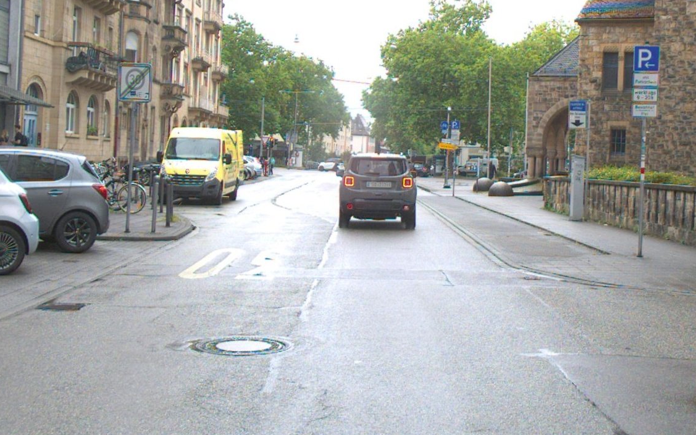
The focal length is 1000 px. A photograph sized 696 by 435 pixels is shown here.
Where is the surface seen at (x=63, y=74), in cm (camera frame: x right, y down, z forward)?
(-1242, -597, 4369)

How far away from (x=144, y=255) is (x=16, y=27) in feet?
85.1

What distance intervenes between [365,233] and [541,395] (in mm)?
15186

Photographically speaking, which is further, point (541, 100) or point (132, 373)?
point (541, 100)

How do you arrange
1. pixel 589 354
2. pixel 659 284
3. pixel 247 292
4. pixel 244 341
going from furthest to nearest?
pixel 659 284, pixel 247 292, pixel 244 341, pixel 589 354

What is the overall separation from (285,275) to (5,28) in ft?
93.7

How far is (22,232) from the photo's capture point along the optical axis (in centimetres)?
1269

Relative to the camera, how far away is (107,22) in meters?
50.3

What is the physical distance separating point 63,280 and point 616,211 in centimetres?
1600

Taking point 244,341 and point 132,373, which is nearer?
point 132,373

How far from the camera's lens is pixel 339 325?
939 cm

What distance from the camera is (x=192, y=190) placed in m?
31.7

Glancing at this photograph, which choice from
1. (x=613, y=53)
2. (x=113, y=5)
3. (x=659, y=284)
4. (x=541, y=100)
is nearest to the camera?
(x=659, y=284)

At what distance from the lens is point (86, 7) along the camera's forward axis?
46600mm

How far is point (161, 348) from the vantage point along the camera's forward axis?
27.2 feet

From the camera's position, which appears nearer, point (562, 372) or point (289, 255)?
point (562, 372)

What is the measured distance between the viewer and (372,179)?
2222 cm

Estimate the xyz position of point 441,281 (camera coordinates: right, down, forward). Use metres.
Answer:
(1.22, 0.79, 13.09)

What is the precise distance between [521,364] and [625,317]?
2953 millimetres

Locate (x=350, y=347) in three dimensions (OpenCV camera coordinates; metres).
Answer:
(0.02, 1.01, 8.20)

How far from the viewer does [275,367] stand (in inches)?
296

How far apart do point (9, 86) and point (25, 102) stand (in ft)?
10.2

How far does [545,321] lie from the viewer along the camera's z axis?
9.49m
